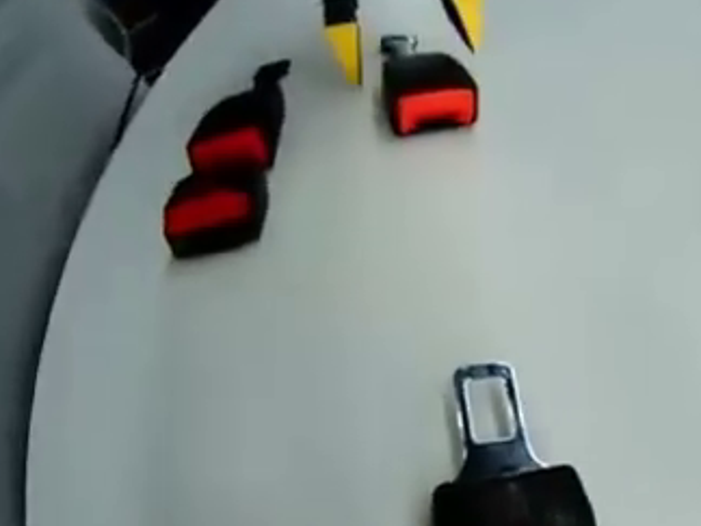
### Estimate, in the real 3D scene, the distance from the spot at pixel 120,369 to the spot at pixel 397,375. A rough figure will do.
Approx. 0.14 meters

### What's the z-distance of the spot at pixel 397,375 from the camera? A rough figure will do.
Approx. 0.17 meters

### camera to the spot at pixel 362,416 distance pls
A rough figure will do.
Approx. 0.16 meters

